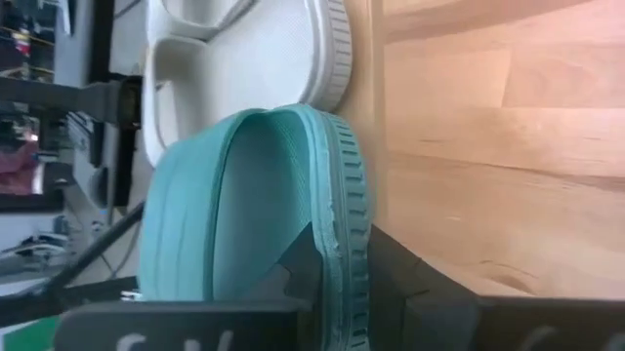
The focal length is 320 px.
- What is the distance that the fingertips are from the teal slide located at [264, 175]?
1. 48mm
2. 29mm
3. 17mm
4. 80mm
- 1
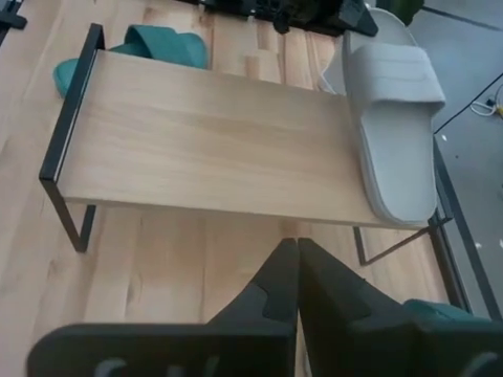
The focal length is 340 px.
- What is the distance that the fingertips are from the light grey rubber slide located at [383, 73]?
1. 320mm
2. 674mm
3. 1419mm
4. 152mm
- 1
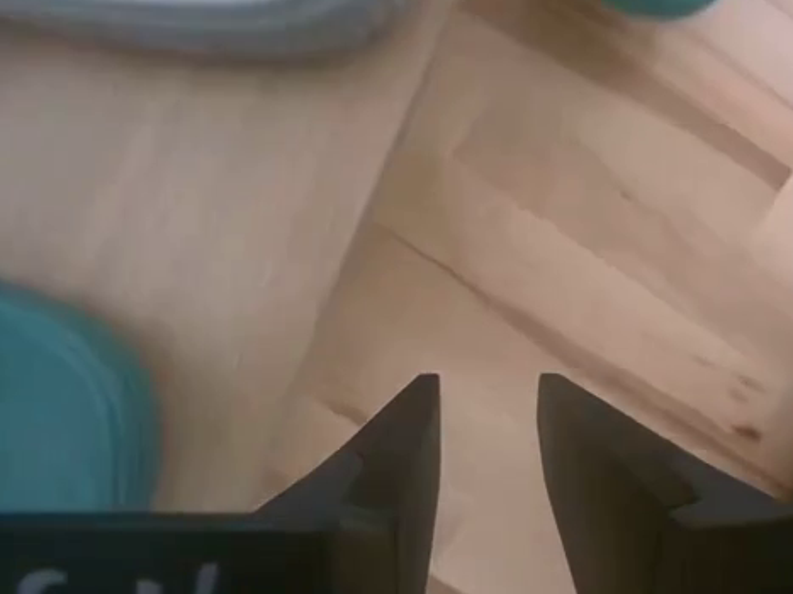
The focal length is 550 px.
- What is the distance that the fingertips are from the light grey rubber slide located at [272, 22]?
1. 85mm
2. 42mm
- 1
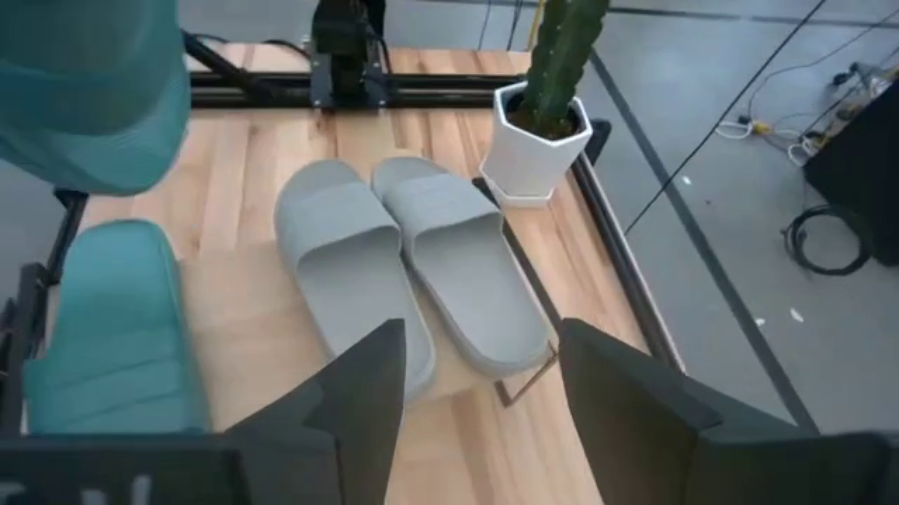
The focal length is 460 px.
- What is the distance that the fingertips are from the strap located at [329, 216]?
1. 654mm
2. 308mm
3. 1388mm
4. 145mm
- 2
